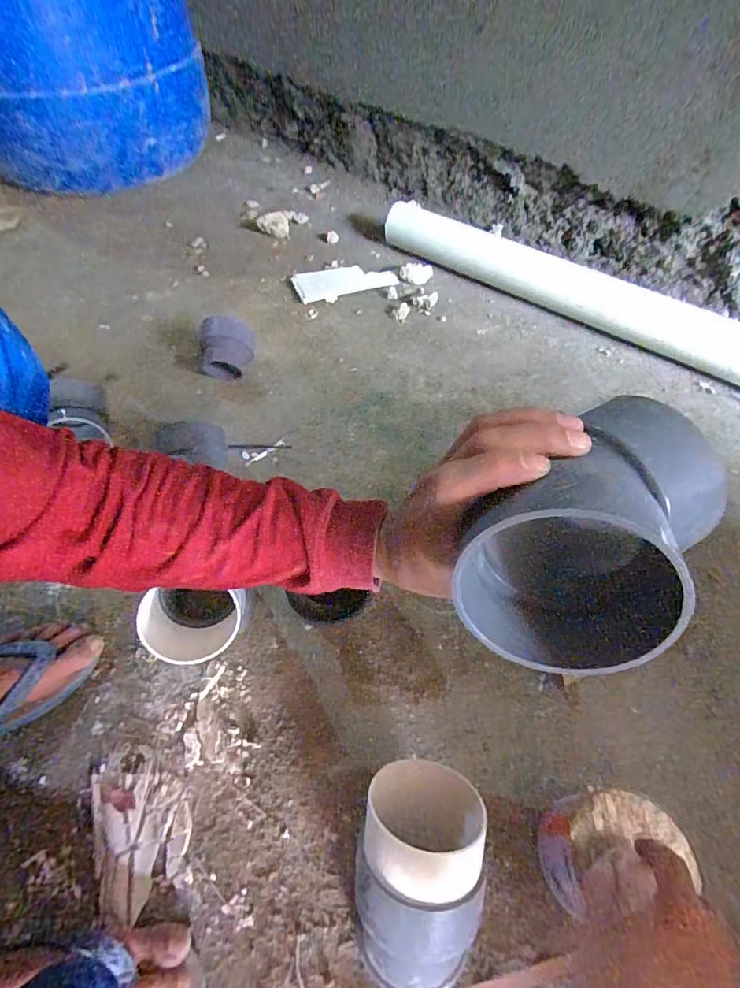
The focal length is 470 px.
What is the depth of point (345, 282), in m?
0.994
